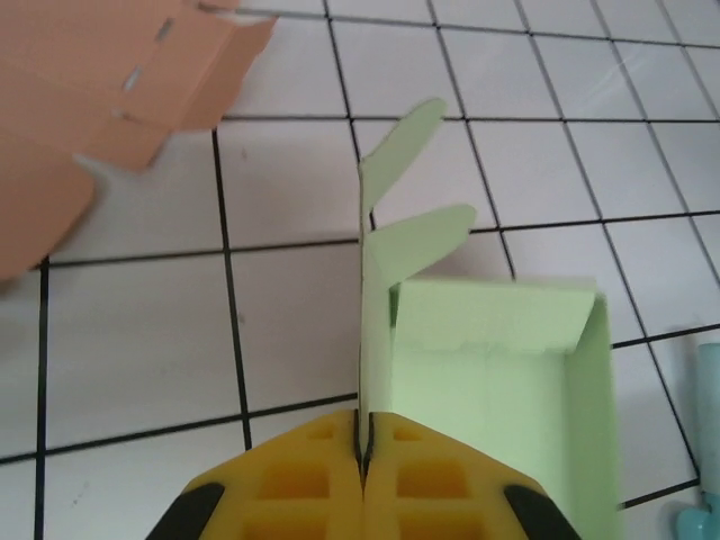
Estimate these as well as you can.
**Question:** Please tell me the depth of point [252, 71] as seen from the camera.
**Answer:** 32.9 cm

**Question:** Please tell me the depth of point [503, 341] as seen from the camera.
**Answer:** 23.6 cm

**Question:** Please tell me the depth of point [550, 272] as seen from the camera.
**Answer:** 33.6 cm

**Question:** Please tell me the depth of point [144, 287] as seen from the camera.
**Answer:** 25.9 cm

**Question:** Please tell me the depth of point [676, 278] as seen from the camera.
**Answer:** 36.7 cm

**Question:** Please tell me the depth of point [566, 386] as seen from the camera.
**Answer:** 23.9 cm

